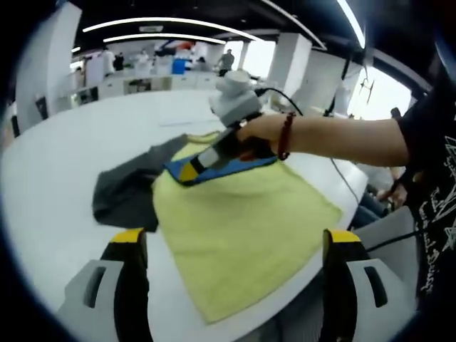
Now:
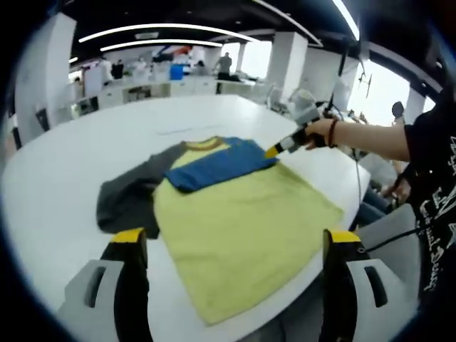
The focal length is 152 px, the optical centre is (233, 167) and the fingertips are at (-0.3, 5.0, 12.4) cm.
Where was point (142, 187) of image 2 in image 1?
[141, 177]
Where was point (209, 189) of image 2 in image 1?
[210, 183]
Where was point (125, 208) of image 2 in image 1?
[124, 198]
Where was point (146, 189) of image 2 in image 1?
[146, 179]
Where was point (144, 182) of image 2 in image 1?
[144, 173]
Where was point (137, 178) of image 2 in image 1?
[137, 168]
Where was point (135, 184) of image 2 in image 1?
[135, 175]
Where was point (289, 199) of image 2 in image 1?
[288, 197]
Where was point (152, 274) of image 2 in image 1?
[151, 271]
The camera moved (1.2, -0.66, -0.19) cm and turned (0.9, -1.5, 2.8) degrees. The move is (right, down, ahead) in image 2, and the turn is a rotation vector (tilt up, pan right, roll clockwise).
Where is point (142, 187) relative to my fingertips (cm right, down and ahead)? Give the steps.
Match in image 1: (141, 177)
Lens distortion: too large to triangulate
Depth ≈ 26.8 cm
Right of the camera ≈ -18.8 cm
Down from the camera ≈ 4.0 cm
Offset = (right, down, depth) - fingertips = (-18.8, 4.0, 26.8) - (-0.3, 5.0, 12.4) = (-18.5, -1.0, 14.4) cm
Would closing now pinch that exact spot? no
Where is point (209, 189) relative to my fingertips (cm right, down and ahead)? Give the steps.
Match in image 1: (210, 183)
Lens distortion: small
Without the rotation = (210, 183) rotated by (-0.9, 1.5, -2.8) degrees = (215, 186)
Disparity in x = 215 - 209 = 6 px, too small to triangulate
Depth ≈ 31.6 cm
Right of the camera = (x - centre x) × depth / focal length = (209 - 233) × 31.6 / 152 = -5.0 cm
Down from the camera = (y - centre y) × depth / focal length = (189 - 167) × 31.6 / 152 = 4.6 cm
Offset = (right, down, depth) - fingertips = (-5.0, 4.6, 31.6) - (-0.3, 5.0, 12.4) = (-4.7, -0.4, 19.2) cm
Would closing now pinch that exact spot? no
